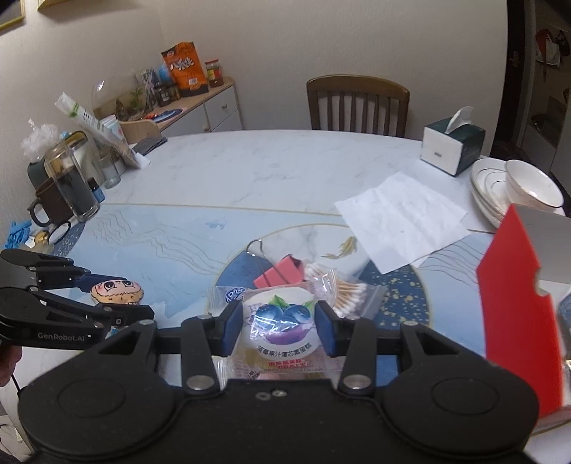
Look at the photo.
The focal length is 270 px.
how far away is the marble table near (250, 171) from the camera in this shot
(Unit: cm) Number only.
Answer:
48.9
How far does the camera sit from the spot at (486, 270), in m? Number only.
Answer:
0.244
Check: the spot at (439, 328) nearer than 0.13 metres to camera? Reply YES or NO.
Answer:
NO
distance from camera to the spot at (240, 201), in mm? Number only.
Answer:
427
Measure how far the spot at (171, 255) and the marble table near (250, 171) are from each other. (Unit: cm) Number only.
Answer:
22.3
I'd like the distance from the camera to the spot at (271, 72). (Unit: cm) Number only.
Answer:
105.1
